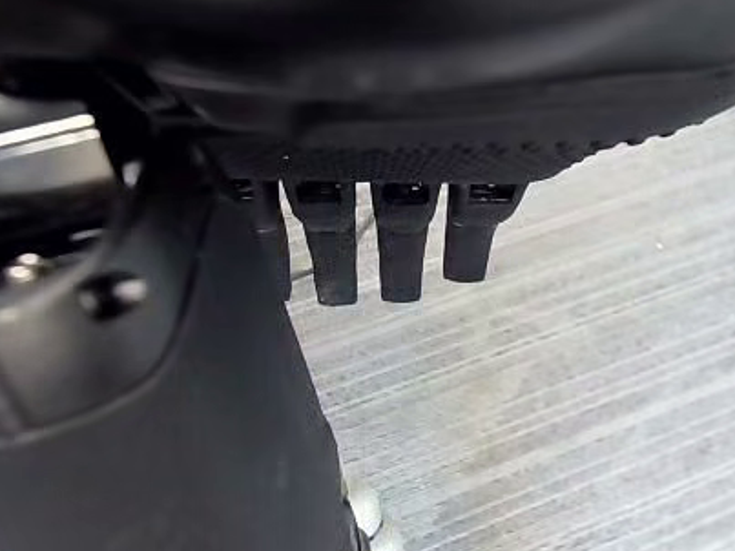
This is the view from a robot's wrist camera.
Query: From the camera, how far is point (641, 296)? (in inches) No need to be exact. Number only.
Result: 26
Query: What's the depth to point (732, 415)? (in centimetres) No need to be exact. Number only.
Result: 64
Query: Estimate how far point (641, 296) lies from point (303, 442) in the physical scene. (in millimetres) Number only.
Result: 661
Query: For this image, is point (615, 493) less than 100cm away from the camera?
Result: Yes.
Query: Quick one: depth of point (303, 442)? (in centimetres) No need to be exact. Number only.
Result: 8
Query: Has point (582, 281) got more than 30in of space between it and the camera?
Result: No.
